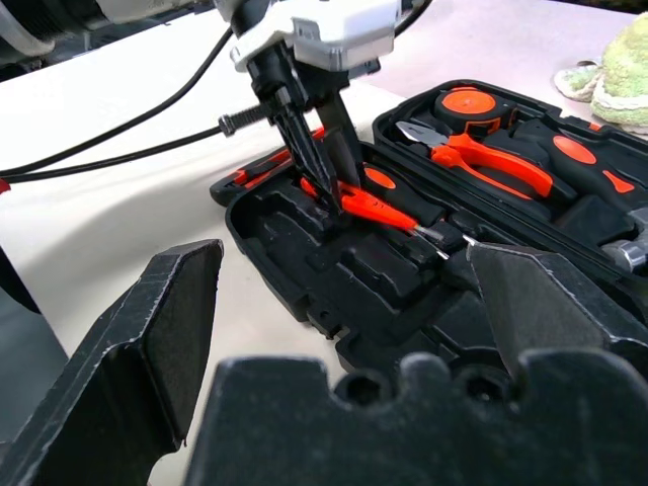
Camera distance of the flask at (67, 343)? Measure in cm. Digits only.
Not in this picture.
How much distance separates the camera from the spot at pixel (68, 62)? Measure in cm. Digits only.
56.2
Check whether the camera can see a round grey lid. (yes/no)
No.
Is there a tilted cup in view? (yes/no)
No.
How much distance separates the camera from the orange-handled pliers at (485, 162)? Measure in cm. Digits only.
30.6
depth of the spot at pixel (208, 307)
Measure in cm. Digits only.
8.9
